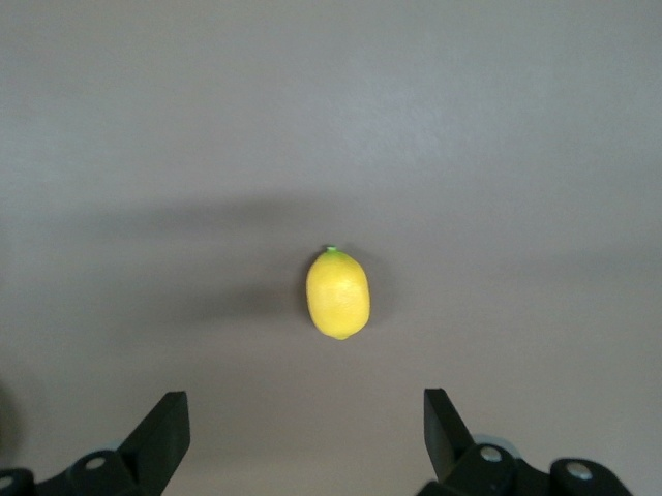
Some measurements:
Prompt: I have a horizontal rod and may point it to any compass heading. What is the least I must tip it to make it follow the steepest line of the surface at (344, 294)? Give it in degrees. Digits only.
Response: 10

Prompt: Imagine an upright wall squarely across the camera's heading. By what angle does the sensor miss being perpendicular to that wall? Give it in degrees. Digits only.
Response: 13

